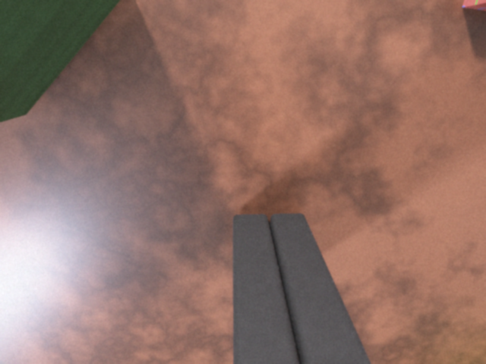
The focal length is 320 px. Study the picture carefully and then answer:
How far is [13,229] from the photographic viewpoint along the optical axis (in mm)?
99

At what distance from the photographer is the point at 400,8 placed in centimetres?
7.7

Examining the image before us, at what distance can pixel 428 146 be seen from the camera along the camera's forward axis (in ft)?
0.30

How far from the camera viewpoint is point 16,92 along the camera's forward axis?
7.0 cm

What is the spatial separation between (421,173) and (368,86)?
0.102ft

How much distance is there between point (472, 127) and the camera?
3.48 inches

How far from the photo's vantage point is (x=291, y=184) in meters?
0.09

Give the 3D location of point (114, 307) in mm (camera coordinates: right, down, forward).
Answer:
(-44, 43, 111)

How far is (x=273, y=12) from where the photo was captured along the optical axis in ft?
0.25

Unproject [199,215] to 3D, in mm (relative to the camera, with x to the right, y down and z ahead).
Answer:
(-13, 10, 98)

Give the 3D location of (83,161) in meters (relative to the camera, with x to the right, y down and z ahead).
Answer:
(-0.045, -0.006, 0.091)

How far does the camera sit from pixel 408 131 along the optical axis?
8.9cm

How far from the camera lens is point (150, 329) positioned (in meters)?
0.12
